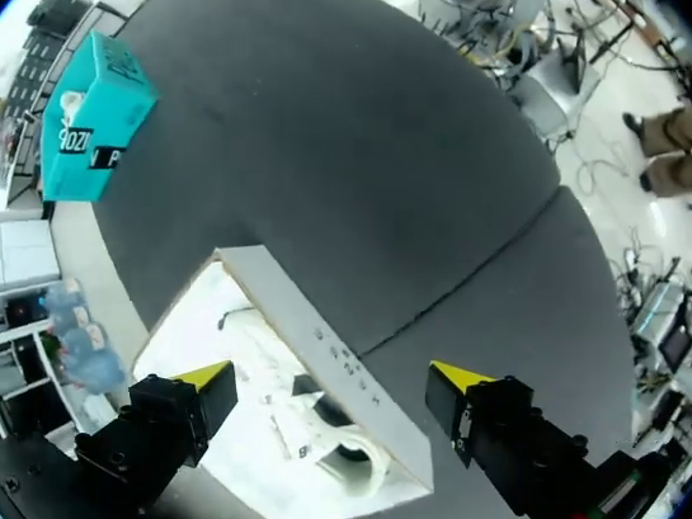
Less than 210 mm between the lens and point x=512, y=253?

No

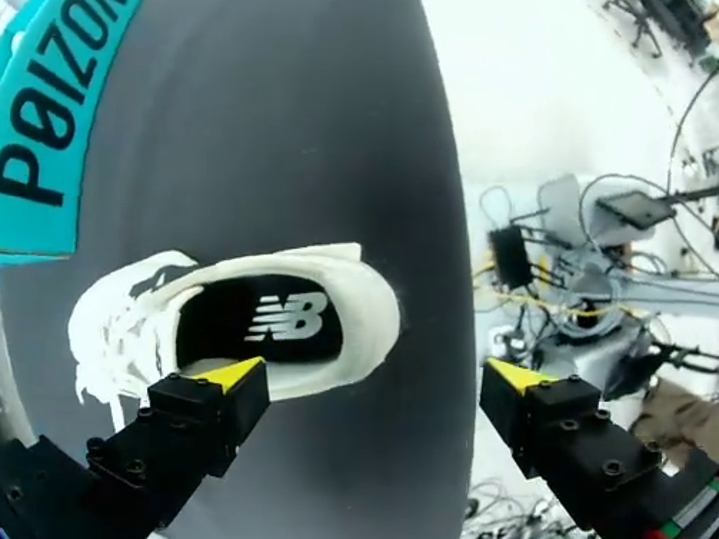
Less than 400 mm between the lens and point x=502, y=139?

No

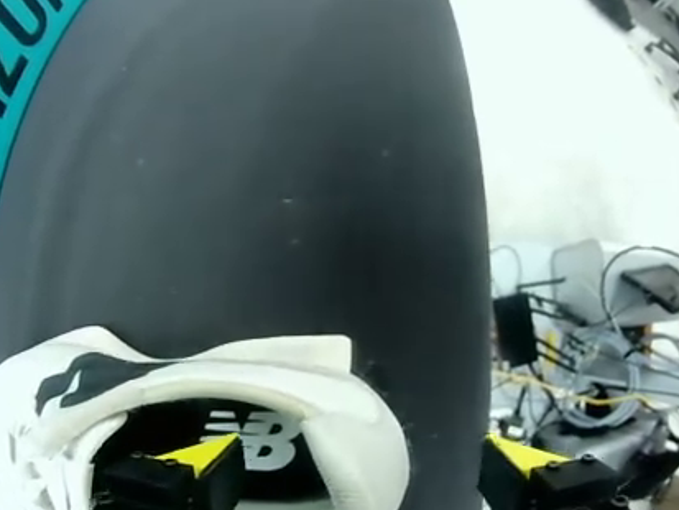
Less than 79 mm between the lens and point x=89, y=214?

No

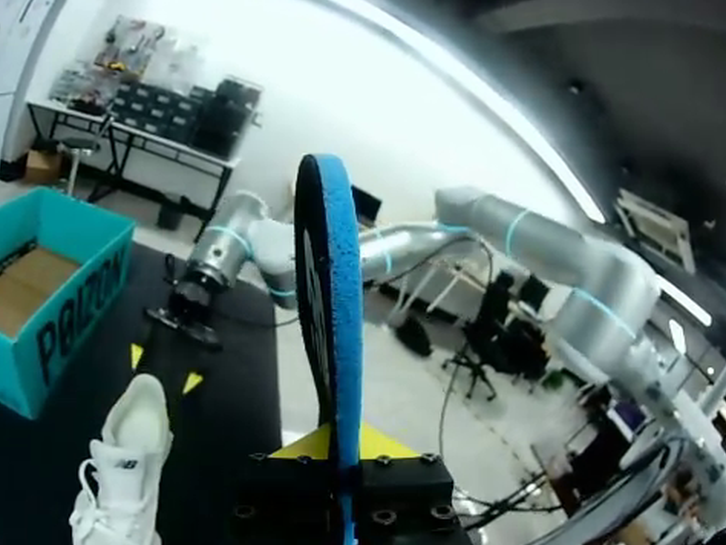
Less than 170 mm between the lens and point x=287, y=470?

Yes

